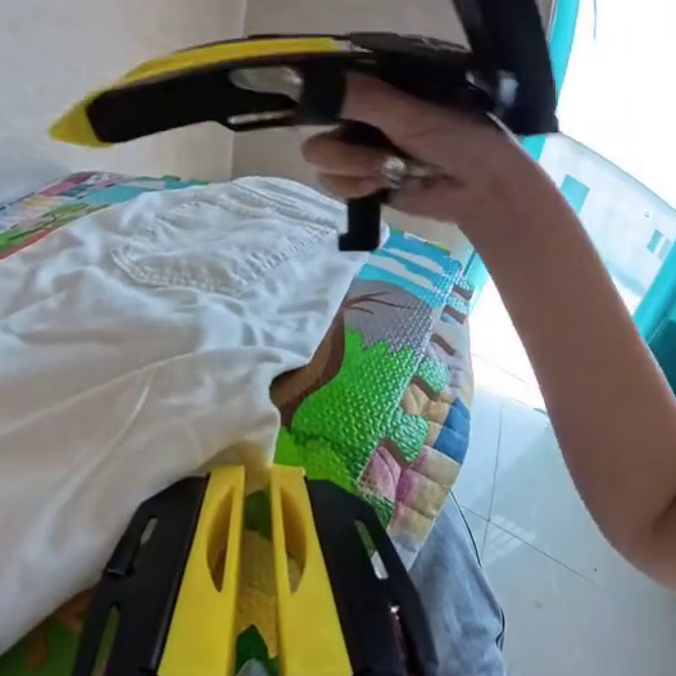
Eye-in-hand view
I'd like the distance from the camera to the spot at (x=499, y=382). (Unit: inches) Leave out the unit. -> 92.1
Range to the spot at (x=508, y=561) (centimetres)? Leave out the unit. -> 123.9
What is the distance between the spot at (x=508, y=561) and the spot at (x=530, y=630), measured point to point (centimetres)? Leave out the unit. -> 30.2
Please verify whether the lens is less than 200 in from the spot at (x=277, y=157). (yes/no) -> yes
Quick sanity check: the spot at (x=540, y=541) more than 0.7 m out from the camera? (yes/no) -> yes
